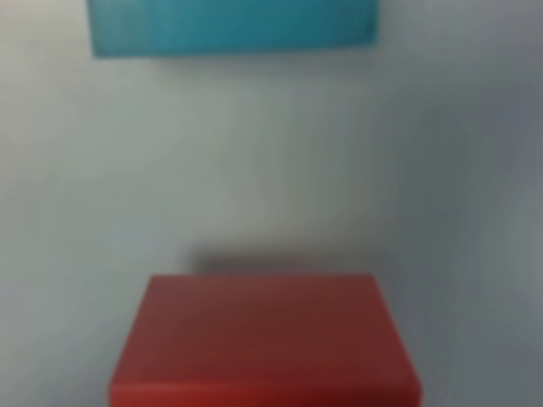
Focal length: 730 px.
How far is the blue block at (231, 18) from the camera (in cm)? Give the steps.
True size ≈ 4.2 cm
Opposite edges: (88, 18), (377, 18)
Size in pixels = 377 − 88 = 289 px
Distance = focal length × true size / size in pixels = 730 × 4.2 / 289 = 10.6 cm
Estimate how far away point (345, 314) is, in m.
0.123
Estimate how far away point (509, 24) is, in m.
0.149
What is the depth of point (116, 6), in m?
0.108
